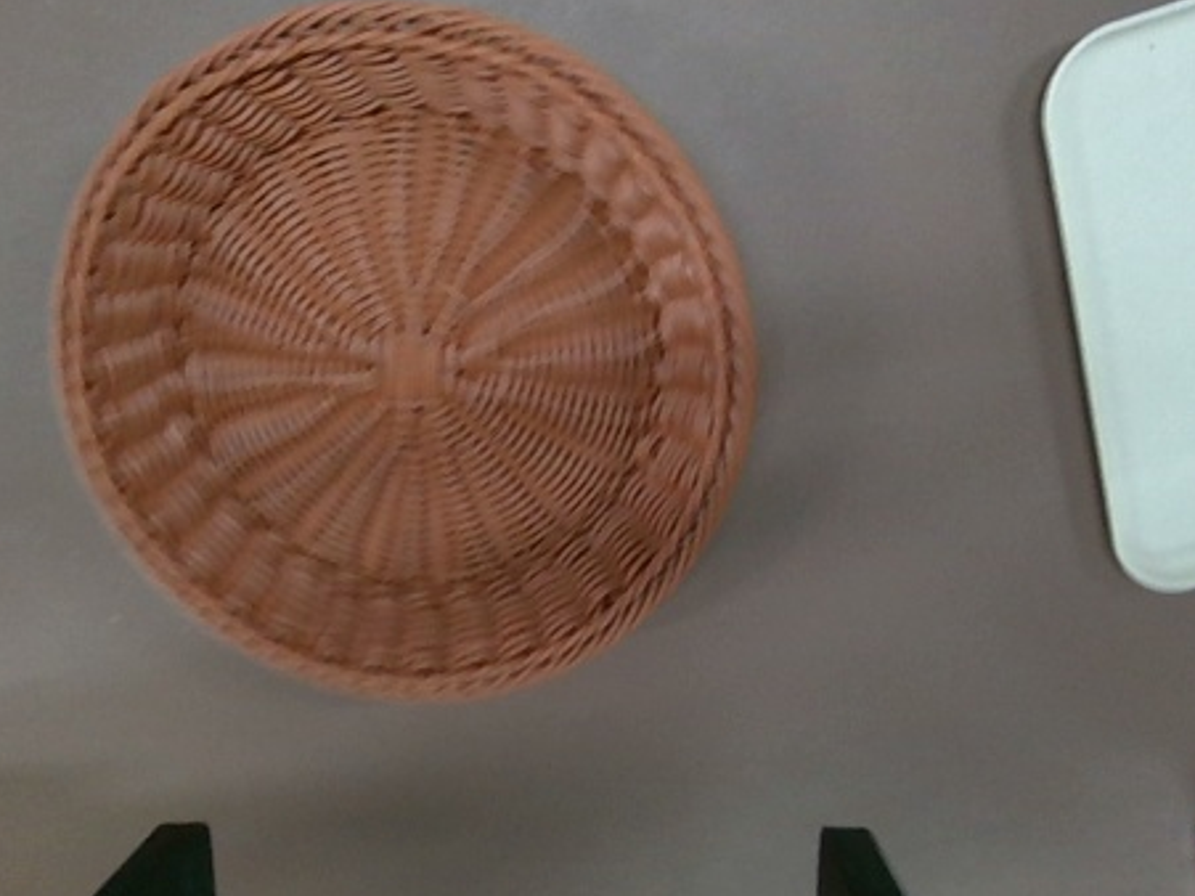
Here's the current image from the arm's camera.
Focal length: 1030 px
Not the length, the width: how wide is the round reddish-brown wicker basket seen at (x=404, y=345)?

I'd say 28.8 centimetres.

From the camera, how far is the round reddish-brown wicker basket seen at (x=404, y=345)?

It's about 46.6 centimetres away.

